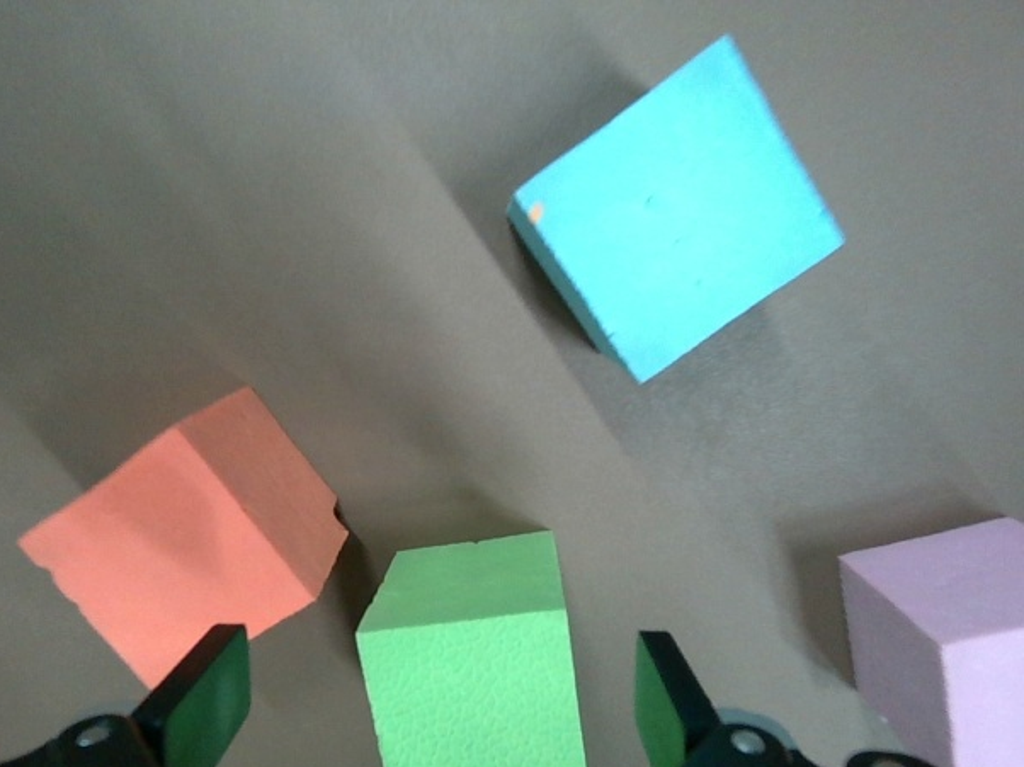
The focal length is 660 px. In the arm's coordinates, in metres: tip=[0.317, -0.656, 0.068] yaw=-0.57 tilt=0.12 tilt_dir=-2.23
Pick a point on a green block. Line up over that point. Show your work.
Green block: pixel (472, 687)
Where the gripper would land: (447, 634)
Gap right in the picture: about 0.006 m
Gap up in the picture: about -0.015 m
Picture right, in the arm's axes = (cos(yaw), sin(yaw)) = (cos(-0.57), sin(-0.57)) = (0.842, -0.540)
Picture up, in the arm's axes = (-sin(yaw), cos(yaw)) = (0.540, 0.842)
Move = gap right * picture right + gap up * picture up = 0.006 * (0.842, -0.540) + (-0.015) * (0.540, 0.842) = (-0.003, -0.016) m
Target = tip + move = (0.317, -0.656) + (-0.003, -0.016) = (0.314, -0.672) m
Length of the move = sqrt((-0.003)^2 + (-0.016)^2) = 0.016 m
Lined up before the move (within 0.02 m)? 0.016 < 0.02, so yes
